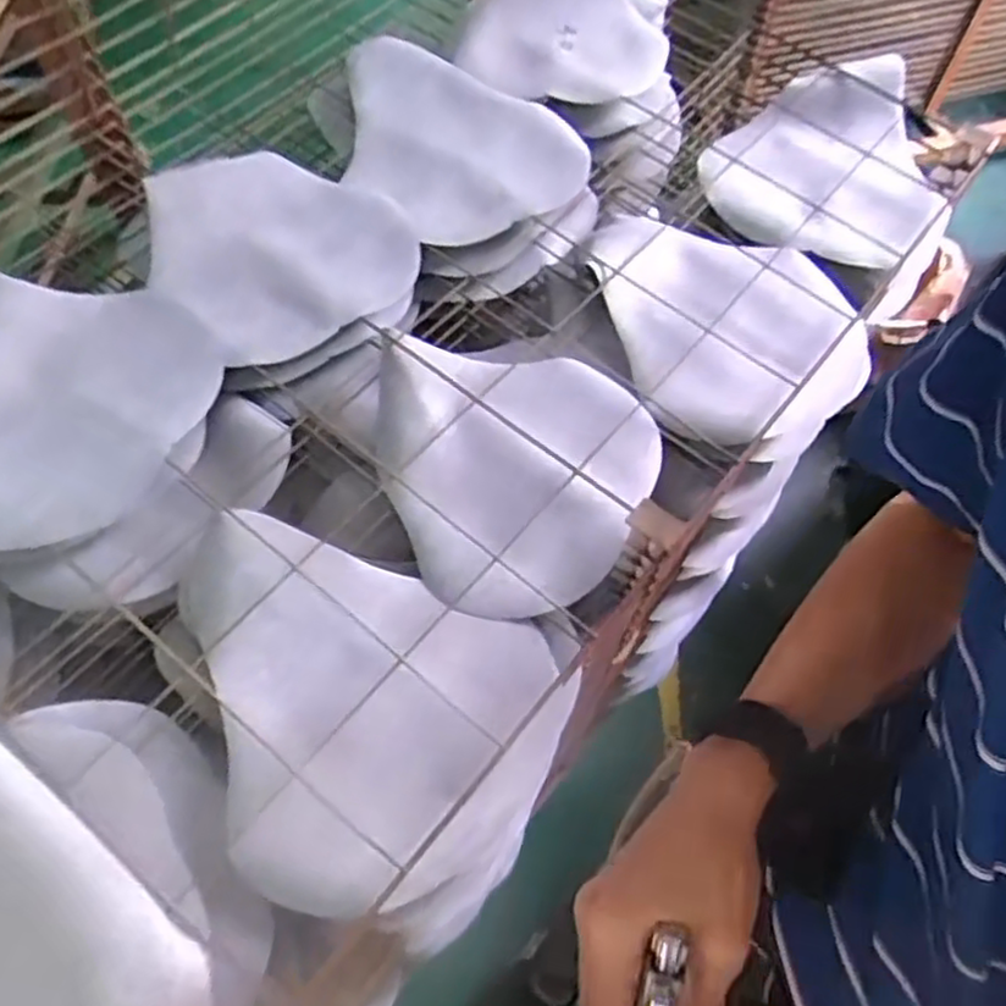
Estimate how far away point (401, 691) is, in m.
0.539
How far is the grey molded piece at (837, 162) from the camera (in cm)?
83.2
